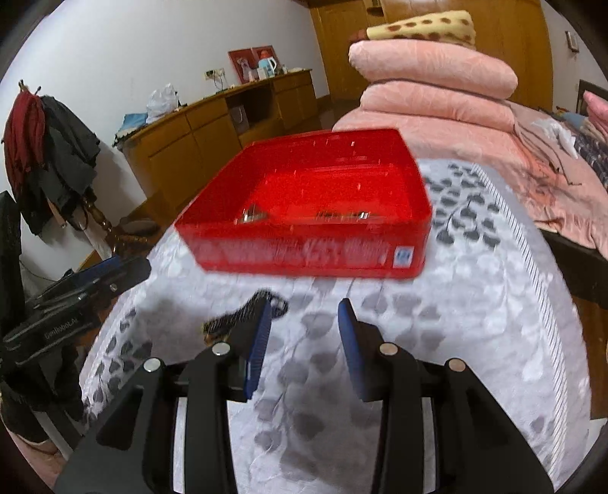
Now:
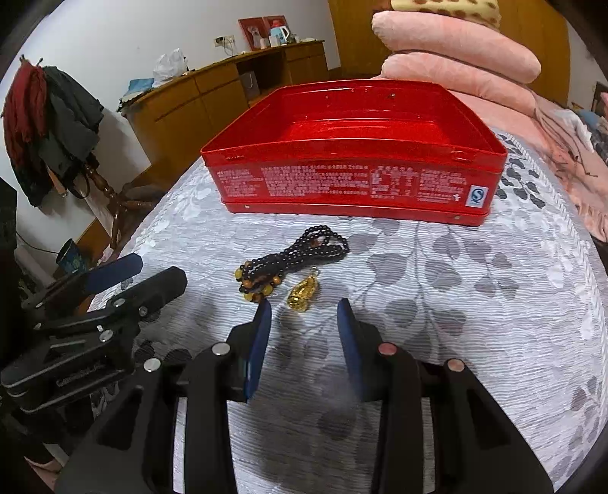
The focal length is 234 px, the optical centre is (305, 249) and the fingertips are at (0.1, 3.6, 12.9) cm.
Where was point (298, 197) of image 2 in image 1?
[253, 262]
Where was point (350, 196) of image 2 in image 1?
[295, 262]
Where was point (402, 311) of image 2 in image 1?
[324, 361]
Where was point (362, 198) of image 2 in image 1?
[305, 263]
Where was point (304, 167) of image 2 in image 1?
[257, 240]
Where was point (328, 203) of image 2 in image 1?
[278, 266]
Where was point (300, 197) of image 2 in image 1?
[255, 262]
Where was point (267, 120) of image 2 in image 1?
[237, 180]
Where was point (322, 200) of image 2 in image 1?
[273, 264]
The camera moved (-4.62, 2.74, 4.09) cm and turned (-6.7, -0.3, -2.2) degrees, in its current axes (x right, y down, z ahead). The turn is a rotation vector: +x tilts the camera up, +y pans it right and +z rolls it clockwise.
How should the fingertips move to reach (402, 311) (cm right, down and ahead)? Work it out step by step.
Match in image 1: (324, 361)
Lens distortion: too large to triangulate
Depth ≈ 12.9 cm
Right of the camera ≈ 5.9 cm
Down from the camera ≈ 3.8 cm
From the fingertips = (right, down, depth) - fingertips = (5.9, 3.8, 12.9) - (0.1, 3.6, 12.9) = (5.8, 0.2, 0.0) cm
Between the fingers? no
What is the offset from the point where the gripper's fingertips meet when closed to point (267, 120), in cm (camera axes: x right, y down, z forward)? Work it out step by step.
Match in image 1: (237, 180)
Lens distortion: large, but it has little effect on this depth
Without the rotation = (237, 180) rotated by (6.7, 0.3, 2.2) degrees = (239, 146)
Disparity in x = 239 - 267 = -28 px
Pixels from centre = 239 - 305 = -66 px
Depth = (focal length * move right - pixels from centre * move ahead) / disparity = (234 * (-4.62) - (-66) * 4.09) / (-28) = (-1081.08 - (-269.94)) / (-28) = -811.14 / (-28) = 29.0 cm
Right of the camera ≈ -5.3 cm
Down from the camera ≈ -18.1 cm
From the fingertips = (right, down, depth) - fingertips = (-5.3, -18.1, 29.0) - (0.1, 3.6, 12.9) = (-5.4, -21.7, 16.1) cm
Between the fingers? no
